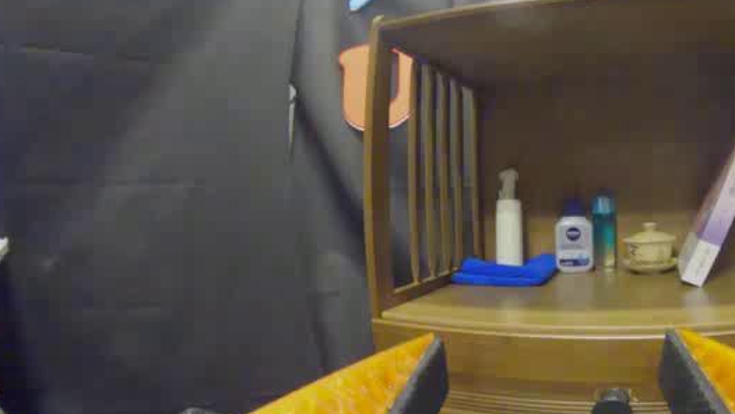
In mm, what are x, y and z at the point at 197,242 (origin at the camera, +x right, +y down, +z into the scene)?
(-463, 114, 1121)

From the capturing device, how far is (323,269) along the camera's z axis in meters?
1.380

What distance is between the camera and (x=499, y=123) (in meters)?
0.774

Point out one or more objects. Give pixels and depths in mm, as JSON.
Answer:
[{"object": "drawer", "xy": [629, 374], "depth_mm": 342}, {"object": "counter", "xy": [625, 301], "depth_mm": 452}]

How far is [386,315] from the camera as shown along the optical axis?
510 millimetres

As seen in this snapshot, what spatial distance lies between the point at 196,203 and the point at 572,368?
1.004 meters

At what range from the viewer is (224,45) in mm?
1185

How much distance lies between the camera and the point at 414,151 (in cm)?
58.4

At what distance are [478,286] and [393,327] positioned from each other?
189mm

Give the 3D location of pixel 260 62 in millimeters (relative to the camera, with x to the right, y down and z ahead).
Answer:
(-354, -465, 1270)

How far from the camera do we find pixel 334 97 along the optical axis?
1.323 meters

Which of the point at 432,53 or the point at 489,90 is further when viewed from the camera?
the point at 489,90

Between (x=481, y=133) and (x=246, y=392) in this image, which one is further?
(x=246, y=392)

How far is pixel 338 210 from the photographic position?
136.9 centimetres

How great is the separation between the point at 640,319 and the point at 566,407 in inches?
5.13

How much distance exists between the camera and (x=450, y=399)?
1.490ft

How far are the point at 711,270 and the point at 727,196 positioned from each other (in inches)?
6.58

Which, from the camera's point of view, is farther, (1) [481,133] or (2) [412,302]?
(1) [481,133]
